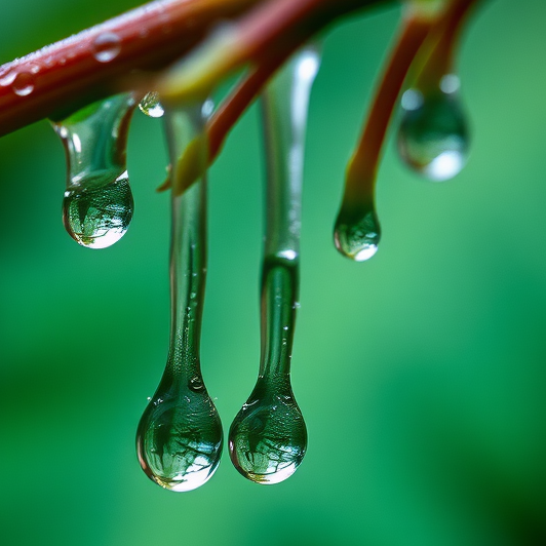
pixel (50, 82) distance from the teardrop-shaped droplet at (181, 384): 2 centimetres
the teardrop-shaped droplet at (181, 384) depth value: 7 centimetres
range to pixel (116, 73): 6 centimetres
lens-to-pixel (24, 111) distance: 6 centimetres
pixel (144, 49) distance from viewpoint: 5 centimetres
